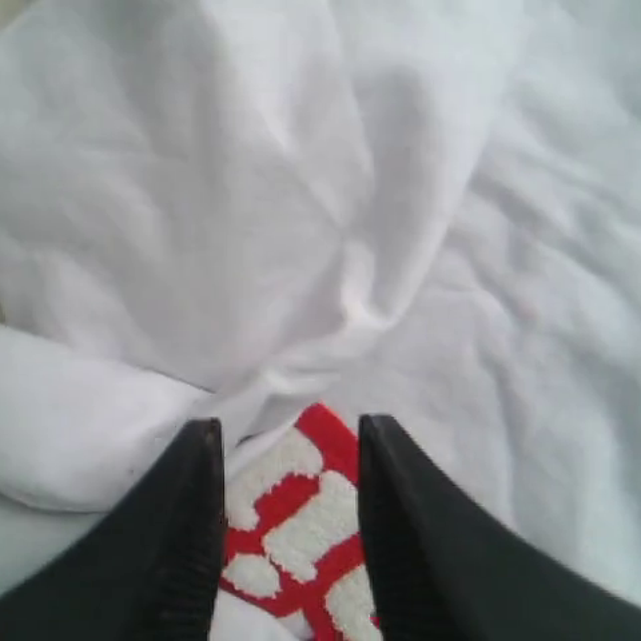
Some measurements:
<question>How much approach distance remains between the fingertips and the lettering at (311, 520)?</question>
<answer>Roughly 7.0 cm.</answer>
